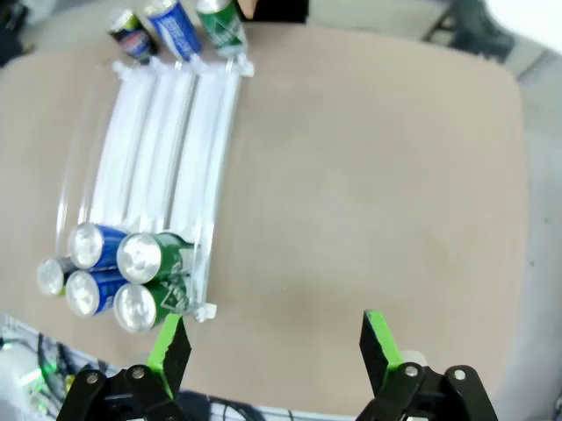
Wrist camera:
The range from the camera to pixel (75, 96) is 49.6 cm.
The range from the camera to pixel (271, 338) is 42.2 cm.
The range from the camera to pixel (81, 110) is 48.9 cm.
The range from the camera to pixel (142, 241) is 30.3 cm.
